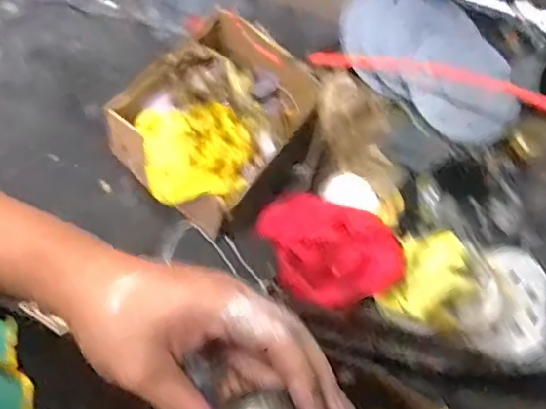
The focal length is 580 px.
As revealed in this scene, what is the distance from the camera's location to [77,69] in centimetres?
154.2

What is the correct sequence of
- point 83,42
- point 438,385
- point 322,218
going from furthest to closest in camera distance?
point 83,42, point 438,385, point 322,218

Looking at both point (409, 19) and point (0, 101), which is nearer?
point (409, 19)

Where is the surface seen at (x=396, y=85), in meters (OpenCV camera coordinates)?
(0.153, -0.148, 0.715)

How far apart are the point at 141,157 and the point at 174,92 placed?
0.173m

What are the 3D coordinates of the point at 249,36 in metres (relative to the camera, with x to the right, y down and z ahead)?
(-0.059, -0.413, 1.415)

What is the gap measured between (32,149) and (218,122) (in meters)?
0.540

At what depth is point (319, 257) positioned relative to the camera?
614 millimetres

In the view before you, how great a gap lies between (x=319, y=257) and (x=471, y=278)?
16.8 cm

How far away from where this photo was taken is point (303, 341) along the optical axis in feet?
1.032

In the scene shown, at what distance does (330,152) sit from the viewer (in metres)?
0.735

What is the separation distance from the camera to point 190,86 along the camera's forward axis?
1.384 m

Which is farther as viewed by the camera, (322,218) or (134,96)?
(134,96)

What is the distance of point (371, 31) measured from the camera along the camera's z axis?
30.00 inches

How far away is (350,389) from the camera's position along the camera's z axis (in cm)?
129.8

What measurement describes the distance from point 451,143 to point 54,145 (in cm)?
111.4

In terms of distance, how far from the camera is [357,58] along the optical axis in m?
0.715

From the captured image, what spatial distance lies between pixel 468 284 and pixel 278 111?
904 millimetres

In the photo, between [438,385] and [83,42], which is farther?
[83,42]

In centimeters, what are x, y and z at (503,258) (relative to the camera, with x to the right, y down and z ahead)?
(27.3, 6.4, 68.2)

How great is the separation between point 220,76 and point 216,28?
0.119 m

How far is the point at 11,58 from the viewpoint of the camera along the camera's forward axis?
1.558m

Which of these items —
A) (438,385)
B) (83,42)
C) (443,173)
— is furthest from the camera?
(83,42)
